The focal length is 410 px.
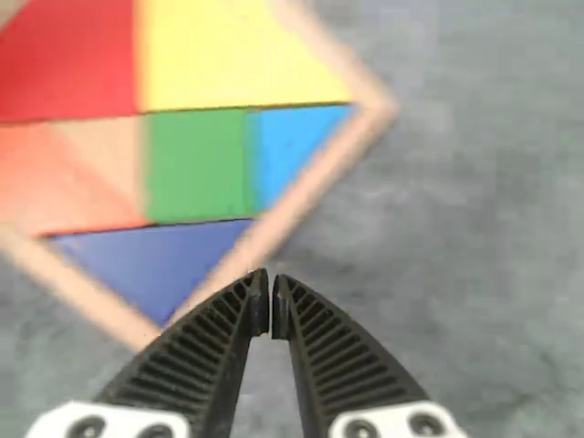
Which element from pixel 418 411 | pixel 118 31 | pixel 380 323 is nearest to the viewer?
pixel 418 411

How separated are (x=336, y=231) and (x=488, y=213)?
0.062 m

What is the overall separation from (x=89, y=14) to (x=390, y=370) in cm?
14.4

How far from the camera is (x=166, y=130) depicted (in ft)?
0.479

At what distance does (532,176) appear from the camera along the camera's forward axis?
0.167 metres

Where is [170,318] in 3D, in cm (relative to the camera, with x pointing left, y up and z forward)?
(4.2, -3.8, 15.0)

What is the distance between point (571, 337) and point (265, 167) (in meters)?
0.146

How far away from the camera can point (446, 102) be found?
160mm

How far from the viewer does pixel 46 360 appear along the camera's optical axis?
0.483 ft

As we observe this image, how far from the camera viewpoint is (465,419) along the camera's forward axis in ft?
0.554

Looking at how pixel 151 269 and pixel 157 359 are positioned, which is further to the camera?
pixel 151 269

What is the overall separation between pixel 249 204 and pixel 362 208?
0.143 feet

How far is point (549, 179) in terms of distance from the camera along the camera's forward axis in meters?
0.168

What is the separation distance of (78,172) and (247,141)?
5.9 centimetres

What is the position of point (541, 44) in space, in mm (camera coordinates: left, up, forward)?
(-100, 67, 164)

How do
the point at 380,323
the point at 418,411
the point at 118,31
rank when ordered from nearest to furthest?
the point at 418,411 → the point at 118,31 → the point at 380,323

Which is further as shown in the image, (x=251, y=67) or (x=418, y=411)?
(x=251, y=67)

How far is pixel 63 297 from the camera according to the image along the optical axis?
0.147 meters

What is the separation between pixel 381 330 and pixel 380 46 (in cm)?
10.9

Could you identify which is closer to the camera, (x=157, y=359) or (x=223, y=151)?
(x=157, y=359)

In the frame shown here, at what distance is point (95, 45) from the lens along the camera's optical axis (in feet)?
0.466

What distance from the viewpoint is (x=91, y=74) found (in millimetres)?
143

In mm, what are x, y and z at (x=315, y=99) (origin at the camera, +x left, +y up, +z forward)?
(-10, 41, 149)
